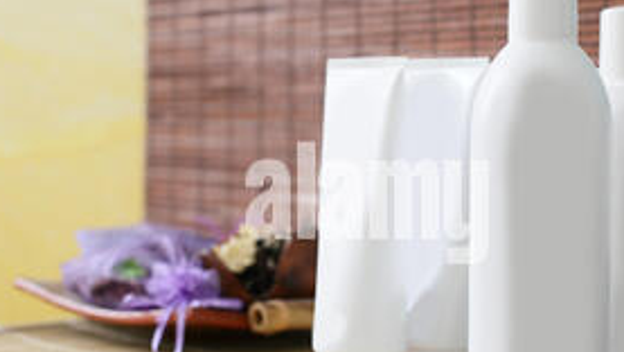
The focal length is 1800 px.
depth at the wooden tray	102.7 centimeters.
dist the white cosmetic tube at 435,220 to the white tube with pink cap at 357,242	4.5 centimeters.
estimated depth of the white plastic bottle at 537,229	76.7 centimeters.
